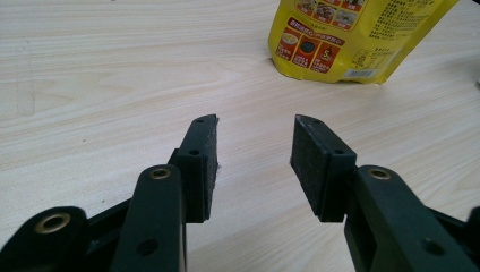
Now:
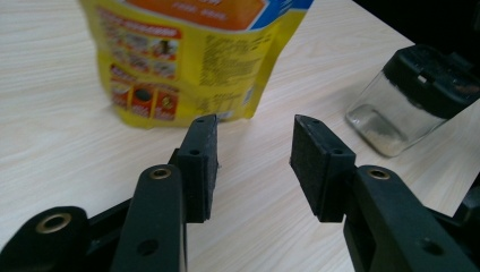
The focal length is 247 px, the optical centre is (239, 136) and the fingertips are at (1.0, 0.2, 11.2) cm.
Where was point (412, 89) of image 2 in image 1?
out of view
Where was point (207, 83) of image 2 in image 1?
[376, 35]
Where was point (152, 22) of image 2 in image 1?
out of view
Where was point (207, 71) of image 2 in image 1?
[380, 24]
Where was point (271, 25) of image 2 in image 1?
out of view
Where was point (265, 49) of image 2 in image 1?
[436, 6]
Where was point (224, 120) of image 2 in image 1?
[362, 80]
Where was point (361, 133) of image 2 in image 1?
out of view
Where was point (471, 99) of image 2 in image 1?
out of view
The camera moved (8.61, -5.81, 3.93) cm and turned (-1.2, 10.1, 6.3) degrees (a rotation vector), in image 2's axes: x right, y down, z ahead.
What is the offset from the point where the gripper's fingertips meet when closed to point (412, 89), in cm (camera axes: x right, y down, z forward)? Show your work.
Match in image 1: out of view, so can't triangulate
Estimated depth ≈ 21.1 cm
Right of the camera ≈ 15.0 cm
Down from the camera ≈ -4.1 cm
Offset = (right, down, depth) − fingertips = (15.0, -4.1, 21.1) − (1.0, 0.2, 11.2) = (14.0, -4.3, 9.9) cm
Between the fingers? no
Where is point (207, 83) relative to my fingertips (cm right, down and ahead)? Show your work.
Match in image 1: (376, 35)
Lens distortion: small
Without the rotation = (376, 35) rotated by (1.2, -10.1, -6.3) degrees = (314, 25)
Parallax in x = 314 − 207 = 107 px
Pixels from centre = 314 − 239 = 75 px
Depth = (focal length × move right − pixels from centre × move ahead) ÷ parallax = (247 × 8.61 − 75 × 3.93) ÷ 107 = (2126.67 − 294.75) ÷ 107 = 1831.92 ÷ 107 = 17.1 cm
Right of the camera = (x − centre x) × depth ÷ focal length = (207 − 239) × 17.1 ÷ 247 = -2.2 cm
Down from the camera = (y − centre y) × depth ÷ focal length = (83 − 136) × 17.1 ÷ 247 = -3.7 cm
Offset = (right, down, depth) − fingertips = (-2.2, -3.7, 17.1) − (1.0, 0.2, 11.2) = (-3.2, -3.9, 5.9) cm
Between the fingers? no
